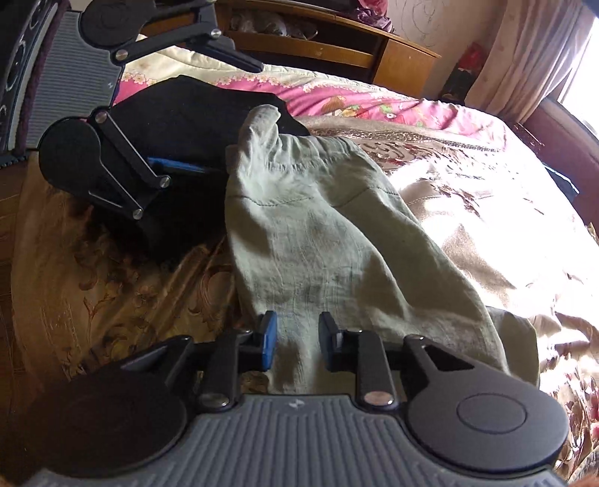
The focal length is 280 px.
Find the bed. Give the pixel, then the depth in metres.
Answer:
(487, 210), 0.339 metres

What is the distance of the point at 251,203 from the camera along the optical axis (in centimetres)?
16.5

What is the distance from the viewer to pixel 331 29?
2.730ft

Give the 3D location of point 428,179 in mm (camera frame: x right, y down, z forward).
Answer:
(180, -98, 337)

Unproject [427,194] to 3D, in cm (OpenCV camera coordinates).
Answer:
(15.9, -6.9, 30.3)

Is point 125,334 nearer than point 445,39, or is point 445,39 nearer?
point 125,334

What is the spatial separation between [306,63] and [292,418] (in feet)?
3.561

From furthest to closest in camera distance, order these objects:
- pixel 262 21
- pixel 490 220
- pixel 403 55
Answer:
pixel 403 55
pixel 262 21
pixel 490 220

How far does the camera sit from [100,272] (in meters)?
0.176

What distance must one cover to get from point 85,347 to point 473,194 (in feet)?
1.617

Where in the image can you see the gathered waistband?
(300, 150)

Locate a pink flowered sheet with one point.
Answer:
[337, 101]

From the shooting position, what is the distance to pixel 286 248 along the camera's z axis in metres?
0.161

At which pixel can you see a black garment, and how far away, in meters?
(187, 112), 0.248 meters

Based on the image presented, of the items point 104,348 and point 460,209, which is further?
point 460,209

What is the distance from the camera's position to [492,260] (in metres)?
0.254

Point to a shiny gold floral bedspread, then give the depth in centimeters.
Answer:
[112,285], 17.5 centimeters

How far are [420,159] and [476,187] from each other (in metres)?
0.120

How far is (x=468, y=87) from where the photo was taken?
1.550m

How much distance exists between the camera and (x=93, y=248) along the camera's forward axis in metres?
0.184

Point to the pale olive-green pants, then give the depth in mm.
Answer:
[330, 240], 170 mm

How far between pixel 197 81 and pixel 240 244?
0.266m

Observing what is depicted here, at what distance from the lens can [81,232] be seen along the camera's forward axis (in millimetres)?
186
